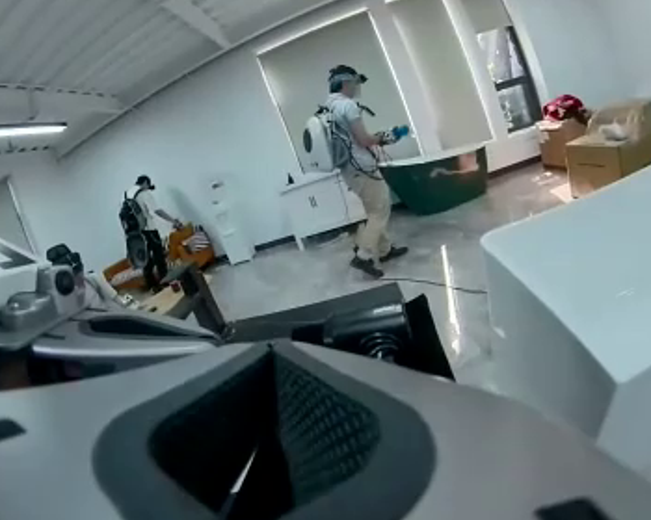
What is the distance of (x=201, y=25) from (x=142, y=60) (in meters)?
0.97

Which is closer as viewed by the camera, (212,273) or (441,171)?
(441,171)

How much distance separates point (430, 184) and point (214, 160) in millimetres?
2724

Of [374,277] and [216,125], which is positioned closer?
[374,277]

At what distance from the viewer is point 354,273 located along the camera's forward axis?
8.071 ft

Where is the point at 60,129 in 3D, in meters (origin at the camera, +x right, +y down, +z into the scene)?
(-3.198, -1.489, 2.210)

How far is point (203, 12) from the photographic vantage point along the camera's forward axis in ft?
6.55

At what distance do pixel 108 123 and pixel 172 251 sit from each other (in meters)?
2.38

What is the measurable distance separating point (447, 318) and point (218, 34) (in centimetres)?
362.0

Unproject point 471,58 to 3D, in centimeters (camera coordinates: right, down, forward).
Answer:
(200.7, -246.8, 291.4)

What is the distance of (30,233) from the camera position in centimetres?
301.3

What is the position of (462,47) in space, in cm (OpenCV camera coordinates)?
(190.3, -262.3, 288.5)

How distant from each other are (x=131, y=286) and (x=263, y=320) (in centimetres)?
361.6

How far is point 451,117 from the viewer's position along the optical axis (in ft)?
10.66

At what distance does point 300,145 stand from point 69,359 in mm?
3588

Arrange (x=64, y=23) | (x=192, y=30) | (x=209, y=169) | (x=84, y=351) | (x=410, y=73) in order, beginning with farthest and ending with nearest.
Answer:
1. (x=209, y=169)
2. (x=410, y=73)
3. (x=192, y=30)
4. (x=64, y=23)
5. (x=84, y=351)

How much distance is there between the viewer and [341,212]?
3243 millimetres

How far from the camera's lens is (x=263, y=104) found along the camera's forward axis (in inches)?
123.60

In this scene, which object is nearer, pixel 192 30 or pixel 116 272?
pixel 192 30

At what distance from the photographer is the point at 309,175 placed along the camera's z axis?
328.7cm

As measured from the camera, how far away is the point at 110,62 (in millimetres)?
2039

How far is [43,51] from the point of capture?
1272 millimetres

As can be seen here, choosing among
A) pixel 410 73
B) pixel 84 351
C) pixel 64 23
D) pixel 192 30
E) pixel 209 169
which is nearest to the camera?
pixel 84 351
